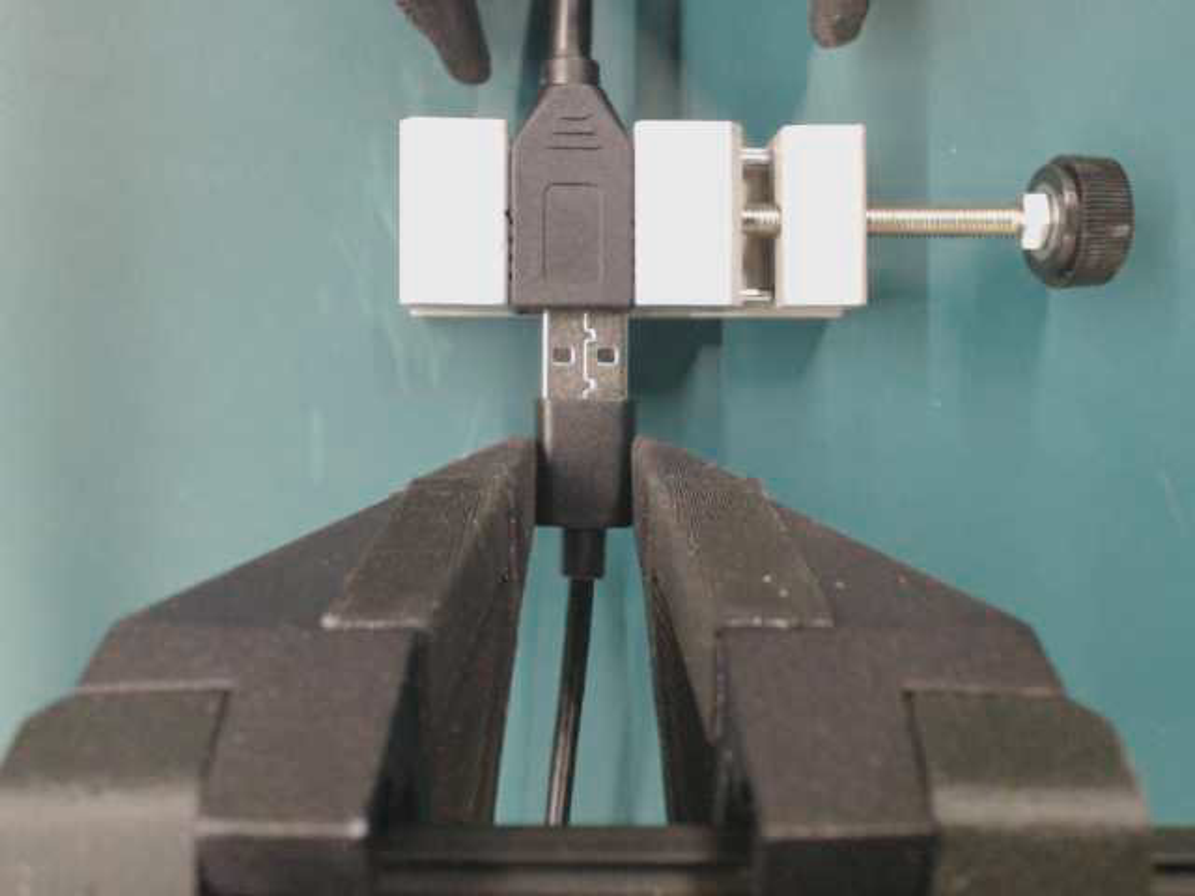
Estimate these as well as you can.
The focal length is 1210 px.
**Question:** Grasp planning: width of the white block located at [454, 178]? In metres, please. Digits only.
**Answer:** 0.014

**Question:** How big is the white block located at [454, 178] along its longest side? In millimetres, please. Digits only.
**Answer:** 24

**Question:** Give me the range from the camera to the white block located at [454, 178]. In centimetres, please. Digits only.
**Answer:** 15.6

